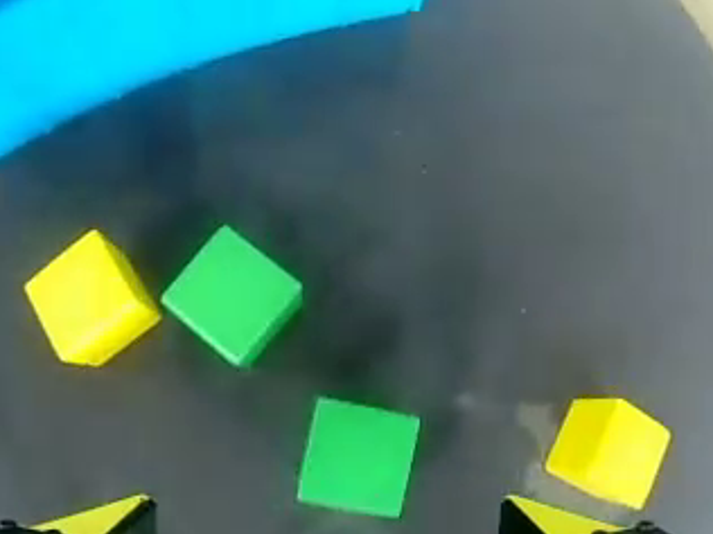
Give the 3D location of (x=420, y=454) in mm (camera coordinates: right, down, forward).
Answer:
(22, 61, 148)

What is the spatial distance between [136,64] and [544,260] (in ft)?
0.573

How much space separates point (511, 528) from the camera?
0.297 feet

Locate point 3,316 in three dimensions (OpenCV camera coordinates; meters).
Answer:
(-0.138, 0.014, 0.149)

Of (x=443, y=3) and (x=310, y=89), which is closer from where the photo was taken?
(x=310, y=89)

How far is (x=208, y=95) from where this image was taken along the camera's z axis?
7.08 inches

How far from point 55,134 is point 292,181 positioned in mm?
110

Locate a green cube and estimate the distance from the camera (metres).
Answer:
(357, 456), 0.118 metres

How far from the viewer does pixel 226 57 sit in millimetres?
186

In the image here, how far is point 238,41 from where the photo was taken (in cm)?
18.0

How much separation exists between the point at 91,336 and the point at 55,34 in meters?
0.104

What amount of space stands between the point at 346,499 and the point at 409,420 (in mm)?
27

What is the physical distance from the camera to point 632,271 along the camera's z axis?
0.568ft

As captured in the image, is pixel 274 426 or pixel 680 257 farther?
pixel 680 257

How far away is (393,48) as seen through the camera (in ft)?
0.634

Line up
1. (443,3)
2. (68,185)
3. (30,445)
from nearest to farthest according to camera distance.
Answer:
(30,445) < (68,185) < (443,3)

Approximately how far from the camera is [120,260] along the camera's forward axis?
14.3cm

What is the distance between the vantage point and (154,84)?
0.180 meters
